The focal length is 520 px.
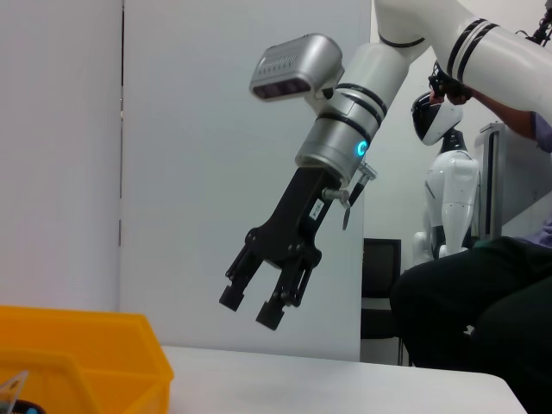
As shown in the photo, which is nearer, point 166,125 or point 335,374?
point 335,374

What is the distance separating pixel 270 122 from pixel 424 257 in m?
1.631

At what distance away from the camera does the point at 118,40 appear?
2.809ft

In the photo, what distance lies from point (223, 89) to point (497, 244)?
2.569 feet

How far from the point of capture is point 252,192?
2.744ft

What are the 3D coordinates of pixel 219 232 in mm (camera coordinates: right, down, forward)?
(-81, 38, 847)

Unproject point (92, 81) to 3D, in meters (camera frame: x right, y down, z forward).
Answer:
(-0.262, -0.189, 0.784)

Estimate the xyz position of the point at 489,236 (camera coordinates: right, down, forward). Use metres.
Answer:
(0.796, 0.102, 1.920)

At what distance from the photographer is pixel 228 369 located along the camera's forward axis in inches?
29.37

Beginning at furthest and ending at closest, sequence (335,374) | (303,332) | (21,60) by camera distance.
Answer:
(303,332) > (335,374) > (21,60)

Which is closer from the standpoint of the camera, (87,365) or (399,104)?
(87,365)

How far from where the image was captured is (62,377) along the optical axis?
0.422 metres

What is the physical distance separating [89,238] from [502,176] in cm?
156.1

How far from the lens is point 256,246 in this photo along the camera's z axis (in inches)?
20.93

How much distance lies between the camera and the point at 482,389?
69.4 centimetres

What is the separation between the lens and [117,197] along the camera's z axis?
86.9 cm

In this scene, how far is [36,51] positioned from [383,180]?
231.5 centimetres

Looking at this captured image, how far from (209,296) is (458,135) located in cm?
157.3

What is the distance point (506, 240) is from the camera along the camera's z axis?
1.247 meters

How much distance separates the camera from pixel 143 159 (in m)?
0.866

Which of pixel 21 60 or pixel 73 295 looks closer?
pixel 21 60

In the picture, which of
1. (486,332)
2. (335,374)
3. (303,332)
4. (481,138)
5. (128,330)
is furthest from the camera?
(481,138)

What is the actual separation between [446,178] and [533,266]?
803 mm
